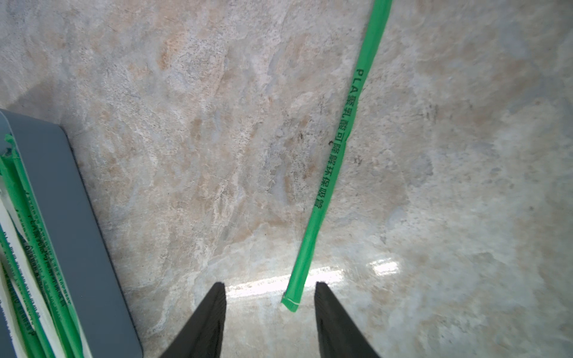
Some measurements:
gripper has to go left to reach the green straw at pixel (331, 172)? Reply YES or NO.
NO

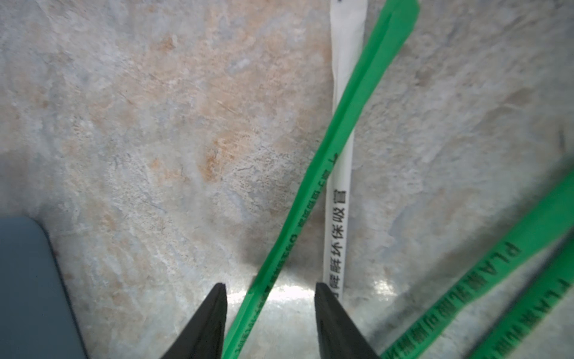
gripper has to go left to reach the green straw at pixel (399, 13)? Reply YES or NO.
NO

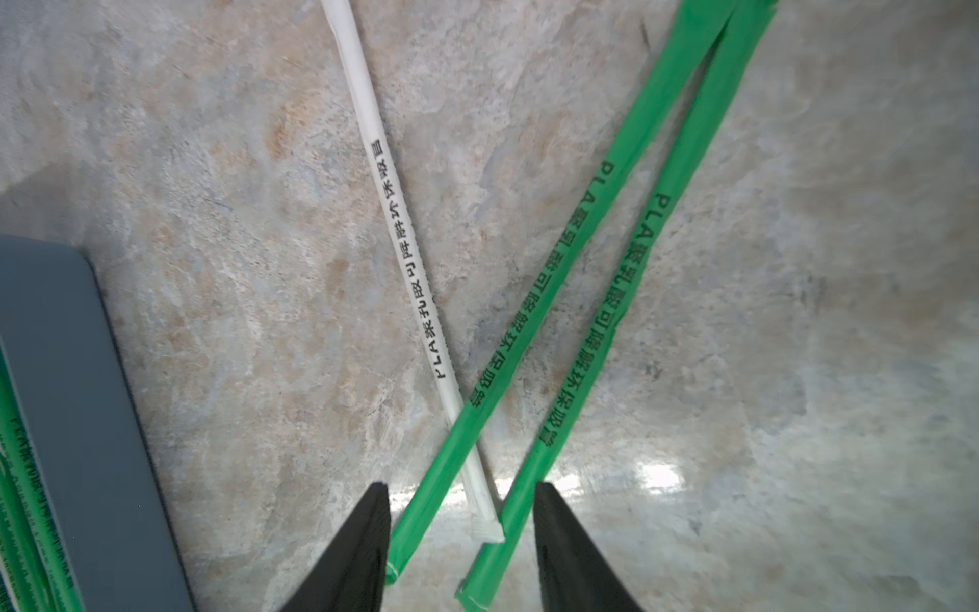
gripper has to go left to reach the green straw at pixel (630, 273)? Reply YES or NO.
NO

